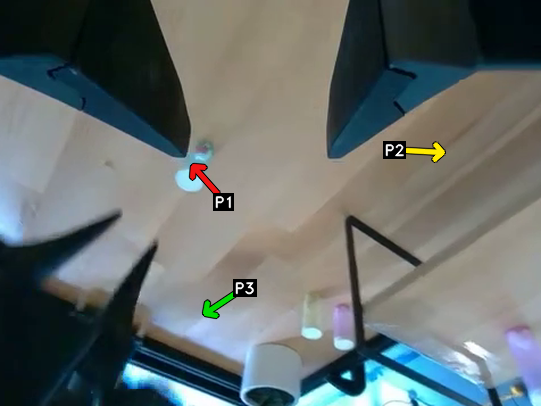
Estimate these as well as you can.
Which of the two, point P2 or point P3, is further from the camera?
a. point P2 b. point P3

b. point P3

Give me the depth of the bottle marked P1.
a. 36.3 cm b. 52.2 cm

a. 36.3 cm

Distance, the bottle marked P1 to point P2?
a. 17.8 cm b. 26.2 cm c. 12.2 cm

b. 26.2 cm

